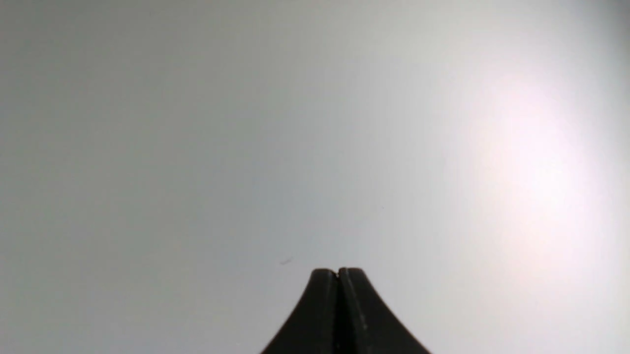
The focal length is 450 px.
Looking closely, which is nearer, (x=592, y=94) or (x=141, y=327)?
(x=141, y=327)

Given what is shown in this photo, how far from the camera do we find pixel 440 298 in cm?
37.9

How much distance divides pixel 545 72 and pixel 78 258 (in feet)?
1.41

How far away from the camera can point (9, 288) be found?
0.33 metres

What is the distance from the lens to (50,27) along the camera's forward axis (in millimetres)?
352

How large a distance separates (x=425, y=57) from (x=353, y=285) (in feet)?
1.11

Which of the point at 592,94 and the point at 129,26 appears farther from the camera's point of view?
the point at 592,94

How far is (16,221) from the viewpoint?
0.33 m

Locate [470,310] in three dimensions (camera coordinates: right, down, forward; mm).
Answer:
(125, 107, 382)

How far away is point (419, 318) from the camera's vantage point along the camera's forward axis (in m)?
0.37

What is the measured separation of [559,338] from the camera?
393 millimetres

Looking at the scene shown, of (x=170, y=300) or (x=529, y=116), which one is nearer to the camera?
(x=170, y=300)

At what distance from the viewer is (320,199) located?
1.214 ft

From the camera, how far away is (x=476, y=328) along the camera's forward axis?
1.250ft

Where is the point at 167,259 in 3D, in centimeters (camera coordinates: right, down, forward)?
(-12.1, 5.7, 34.4)

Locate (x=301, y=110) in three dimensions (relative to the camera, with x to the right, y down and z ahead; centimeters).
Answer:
(-1.9, -6.3, 37.6)

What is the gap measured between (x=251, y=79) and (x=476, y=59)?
0.20m

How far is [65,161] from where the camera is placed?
0.34 m

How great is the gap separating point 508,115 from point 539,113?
0.103 feet

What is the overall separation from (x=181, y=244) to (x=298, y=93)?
0.507 ft

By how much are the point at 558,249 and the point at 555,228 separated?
19 mm
